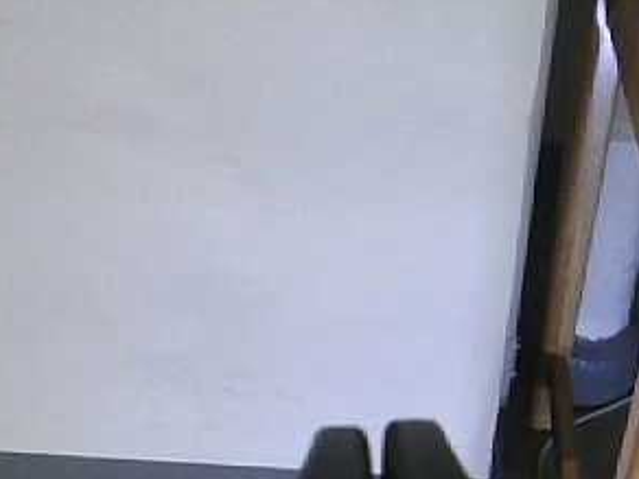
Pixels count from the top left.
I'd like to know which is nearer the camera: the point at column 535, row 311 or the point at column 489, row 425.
The point at column 489, row 425.

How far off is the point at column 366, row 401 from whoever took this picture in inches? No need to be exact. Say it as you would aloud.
Forty-four inches.

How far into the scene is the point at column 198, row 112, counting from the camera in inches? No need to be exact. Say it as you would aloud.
Thirty-six inches.

